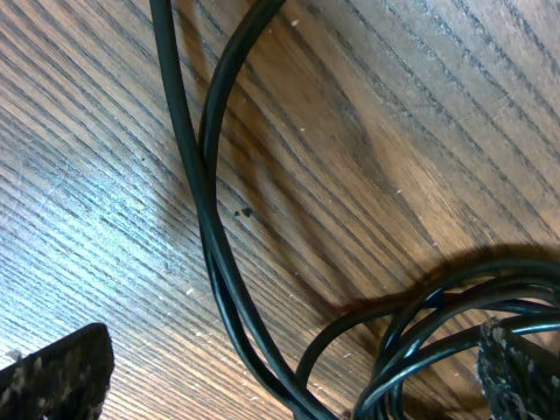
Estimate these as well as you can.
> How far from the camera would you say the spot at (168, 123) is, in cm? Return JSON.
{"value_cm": 10.1}
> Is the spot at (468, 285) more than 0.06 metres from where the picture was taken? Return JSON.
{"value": true}
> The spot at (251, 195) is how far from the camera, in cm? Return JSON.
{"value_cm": 11.1}
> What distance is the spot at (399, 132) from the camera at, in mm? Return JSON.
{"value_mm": 103}
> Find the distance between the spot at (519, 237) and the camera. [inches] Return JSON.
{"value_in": 4.7}
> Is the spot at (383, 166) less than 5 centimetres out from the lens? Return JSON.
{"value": false}
